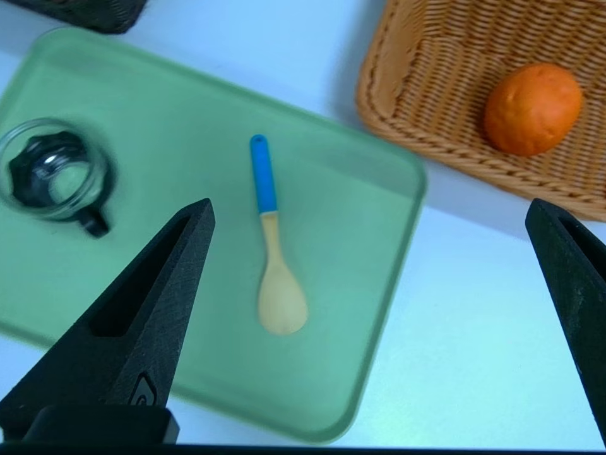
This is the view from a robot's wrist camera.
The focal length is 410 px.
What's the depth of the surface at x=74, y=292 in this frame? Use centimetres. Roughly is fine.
About 35 cm from the camera.
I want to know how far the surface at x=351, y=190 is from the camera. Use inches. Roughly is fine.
About 15 in from the camera.
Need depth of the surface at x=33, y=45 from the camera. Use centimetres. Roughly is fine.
Maybe 40 cm.
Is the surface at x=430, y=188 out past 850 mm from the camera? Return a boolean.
false
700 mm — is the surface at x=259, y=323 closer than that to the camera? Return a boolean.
true
